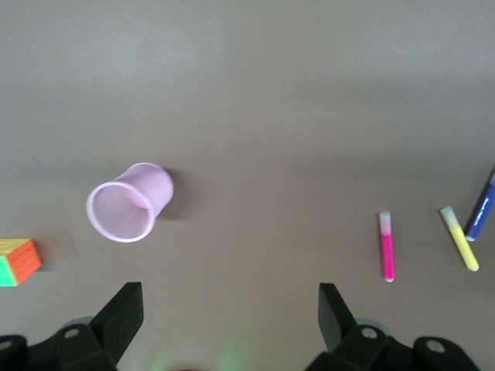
Q1. The pink cup lands on which side, left or right, if the image is flipped top-to-bottom?
A1. left

Q2. If the robot was trying to centre the pink cup, did its aim overshoot to the right?
A2. yes

